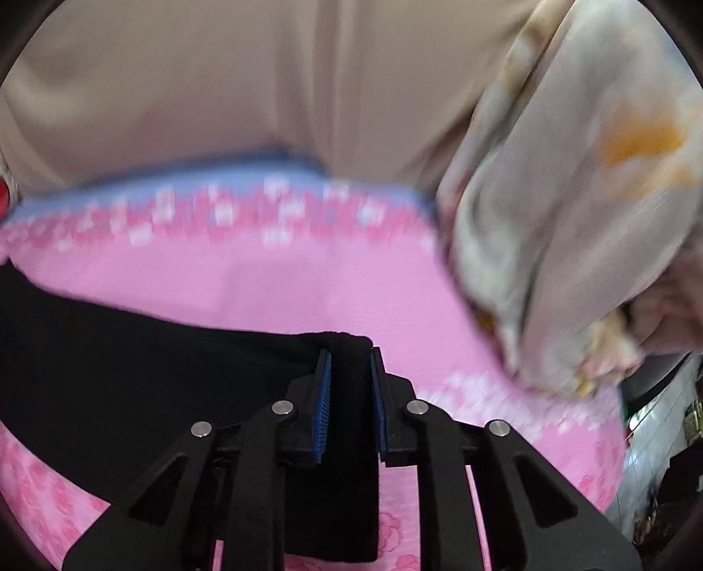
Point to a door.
Can't see any door

